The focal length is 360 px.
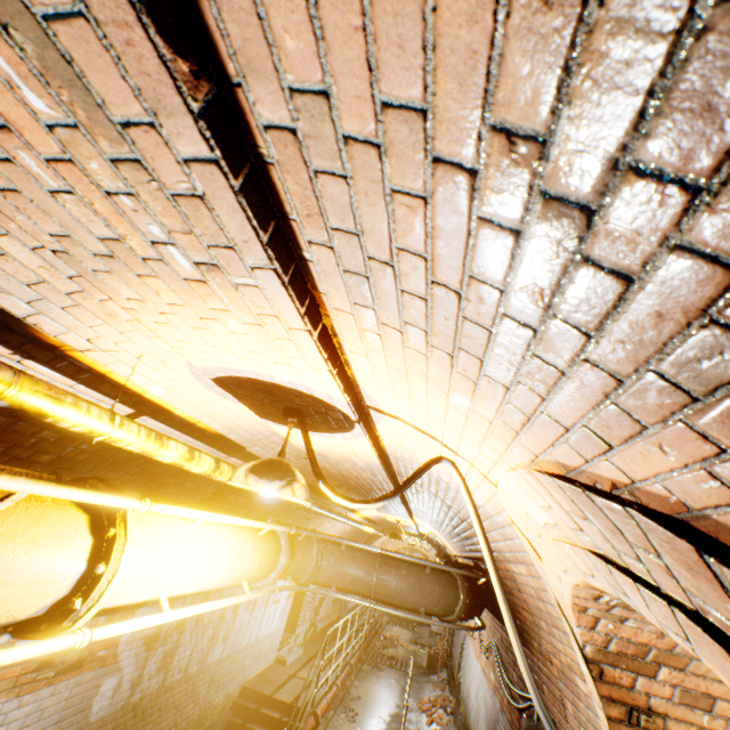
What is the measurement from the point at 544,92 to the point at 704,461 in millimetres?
696

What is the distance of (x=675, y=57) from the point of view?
0.35 m

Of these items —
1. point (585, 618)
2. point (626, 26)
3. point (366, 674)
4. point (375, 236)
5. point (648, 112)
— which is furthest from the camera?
point (366, 674)

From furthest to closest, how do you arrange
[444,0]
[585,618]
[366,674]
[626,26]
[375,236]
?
1. [366,674]
2. [585,618]
3. [375,236]
4. [444,0]
5. [626,26]

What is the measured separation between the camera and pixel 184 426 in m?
2.92

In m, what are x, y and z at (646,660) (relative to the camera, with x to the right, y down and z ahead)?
(1.29, 1.36, 1.67)

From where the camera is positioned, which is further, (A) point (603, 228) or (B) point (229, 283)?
(B) point (229, 283)

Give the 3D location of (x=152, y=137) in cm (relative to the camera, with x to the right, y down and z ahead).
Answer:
(-41, -44, 70)

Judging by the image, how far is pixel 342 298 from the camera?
1.20 meters

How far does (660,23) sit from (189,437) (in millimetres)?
3418

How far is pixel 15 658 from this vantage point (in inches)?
46.4

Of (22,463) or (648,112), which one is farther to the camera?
(22,463)

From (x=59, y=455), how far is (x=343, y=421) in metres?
2.04

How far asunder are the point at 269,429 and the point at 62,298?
1978 mm

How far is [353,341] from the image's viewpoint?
146 centimetres

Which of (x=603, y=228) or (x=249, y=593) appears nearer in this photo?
(x=603, y=228)

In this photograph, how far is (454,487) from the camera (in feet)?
9.30

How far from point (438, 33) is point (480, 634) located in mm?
9929

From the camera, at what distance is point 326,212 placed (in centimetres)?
88

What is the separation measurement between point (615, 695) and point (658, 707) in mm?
180

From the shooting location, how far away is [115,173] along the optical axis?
809 mm

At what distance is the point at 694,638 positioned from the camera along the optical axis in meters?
0.84

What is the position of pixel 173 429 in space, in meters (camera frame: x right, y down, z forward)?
(-1.52, 0.51, 2.91)
